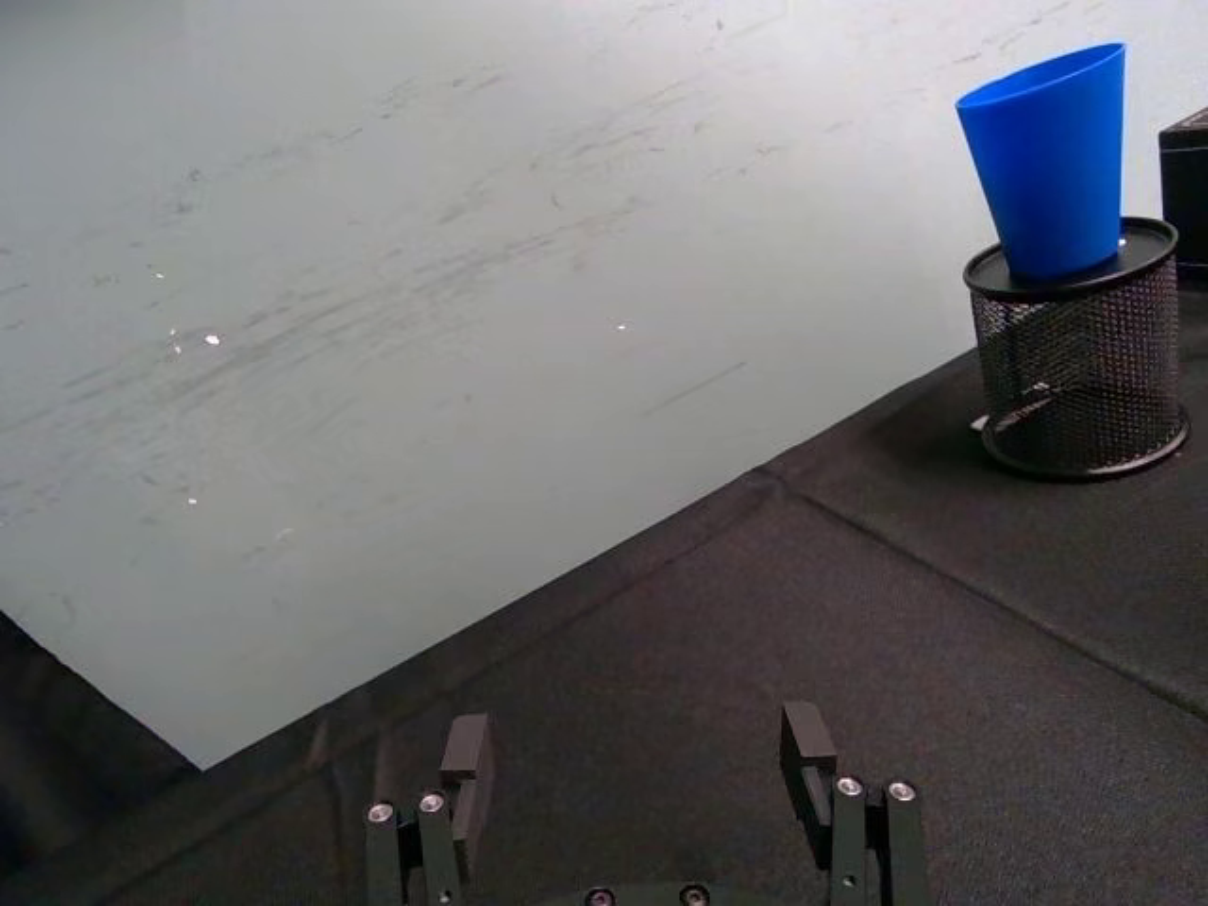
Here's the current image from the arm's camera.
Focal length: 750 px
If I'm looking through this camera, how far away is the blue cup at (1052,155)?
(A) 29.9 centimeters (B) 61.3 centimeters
A
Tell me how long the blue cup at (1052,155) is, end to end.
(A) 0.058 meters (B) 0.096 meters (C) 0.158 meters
B
